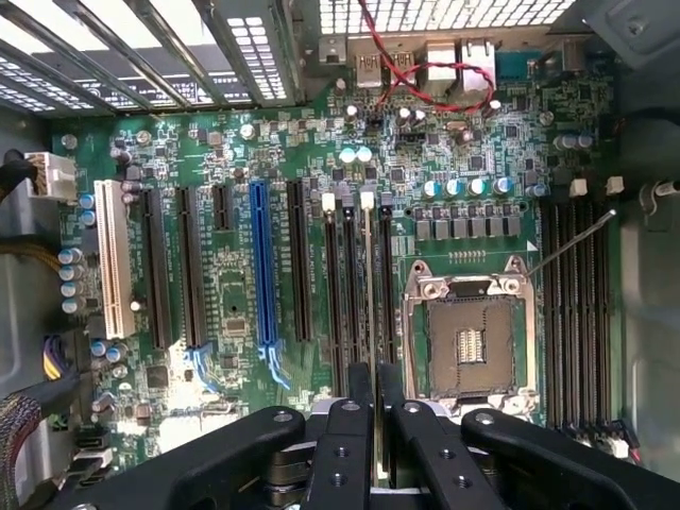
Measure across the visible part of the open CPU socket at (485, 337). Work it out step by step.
Real size ≈ 7.8 cm
Opposite edges: (403, 340), (534, 336)
Size in the image = √((534 − 403)² + (340 − 336)²) = 131 px
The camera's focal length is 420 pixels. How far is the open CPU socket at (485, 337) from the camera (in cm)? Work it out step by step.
Depth = focal length × real size ÷ size in the image = 420 × 7.8 ÷ 131 = 25.0 cm
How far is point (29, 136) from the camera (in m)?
0.226
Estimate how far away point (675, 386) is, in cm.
21.2
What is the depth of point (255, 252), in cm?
23.4
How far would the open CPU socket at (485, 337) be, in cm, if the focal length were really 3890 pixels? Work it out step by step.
Depth = focal length × real size ÷ size in the image = 3890 × 7.8 ÷ 131 = 231.6 cm
